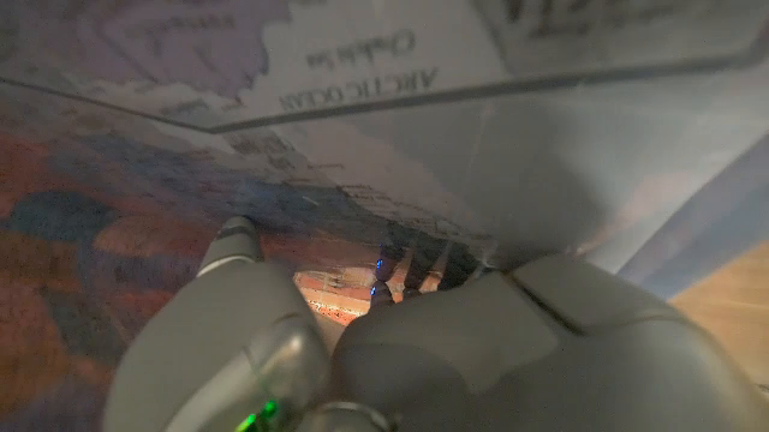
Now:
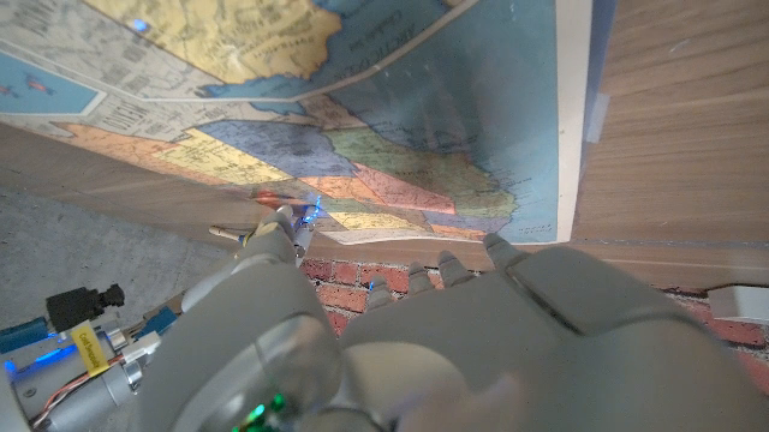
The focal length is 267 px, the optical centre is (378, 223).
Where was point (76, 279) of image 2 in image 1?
out of view
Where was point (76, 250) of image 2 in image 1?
out of view
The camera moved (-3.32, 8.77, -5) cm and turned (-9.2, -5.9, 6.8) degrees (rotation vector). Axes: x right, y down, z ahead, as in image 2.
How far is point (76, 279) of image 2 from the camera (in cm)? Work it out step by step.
Same point in image 1: out of view, so can't triangulate
Depth ~ 70.7 cm
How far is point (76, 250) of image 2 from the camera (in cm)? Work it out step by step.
Same point in image 1: out of view, so can't triangulate
Depth ~ 70.3 cm
